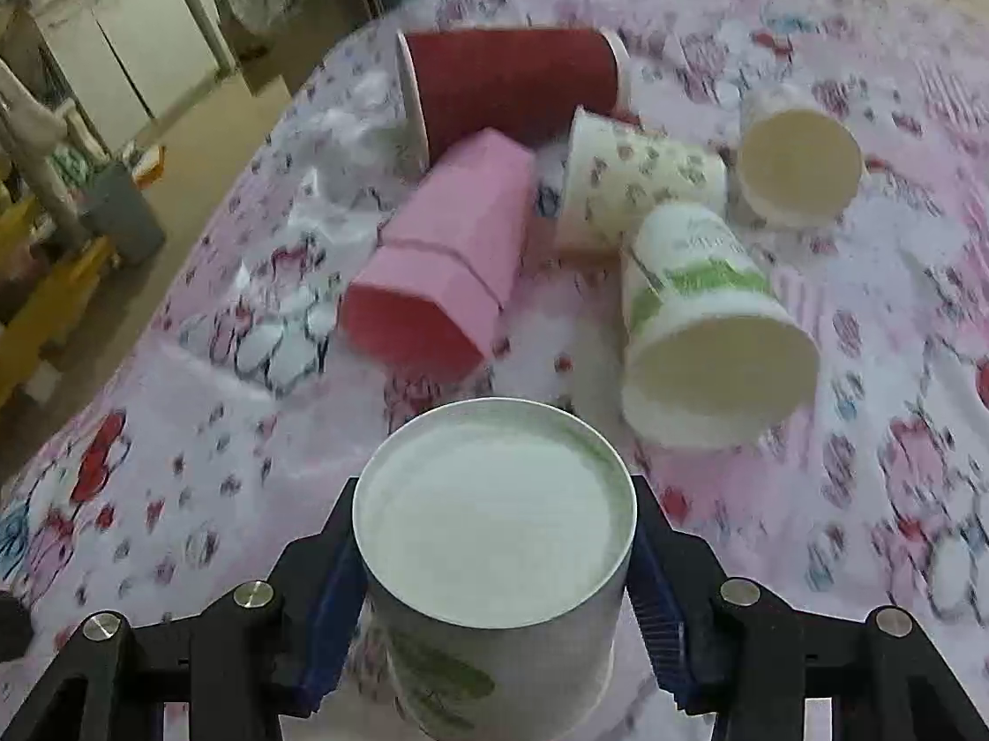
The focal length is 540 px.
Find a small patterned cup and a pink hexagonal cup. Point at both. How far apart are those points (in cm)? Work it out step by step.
Small patterned cup: at (642, 181), depth ~ 21.6 cm
Pink hexagonal cup: at (448, 260), depth ~ 20.8 cm
Difference across the image ~ 8.8 cm
Depth difference = 21.6 - 20.8 = 0.8 cm
Straight-line distance = sqrt(difference across the image**2 + depth difference**2) = sqrt(8.8**2 + 0.8**2) = 8.8 cm
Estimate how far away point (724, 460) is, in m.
0.193
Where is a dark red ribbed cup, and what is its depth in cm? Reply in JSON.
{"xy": [510, 88], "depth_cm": 26.8}
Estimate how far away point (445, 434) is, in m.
0.112
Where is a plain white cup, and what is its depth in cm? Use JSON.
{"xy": [801, 163], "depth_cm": 23.0}
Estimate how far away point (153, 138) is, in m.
1.909
